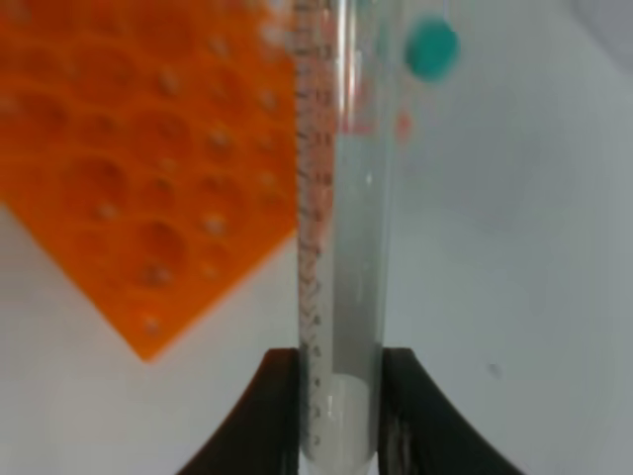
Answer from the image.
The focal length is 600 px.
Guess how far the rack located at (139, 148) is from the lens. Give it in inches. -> 10.3 in
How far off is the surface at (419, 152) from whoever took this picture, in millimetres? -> 355 mm
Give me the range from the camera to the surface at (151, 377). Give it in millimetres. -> 288 mm
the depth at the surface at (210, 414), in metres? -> 0.291 m
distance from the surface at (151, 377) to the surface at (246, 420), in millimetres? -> 219 mm
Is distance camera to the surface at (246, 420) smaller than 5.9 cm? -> no
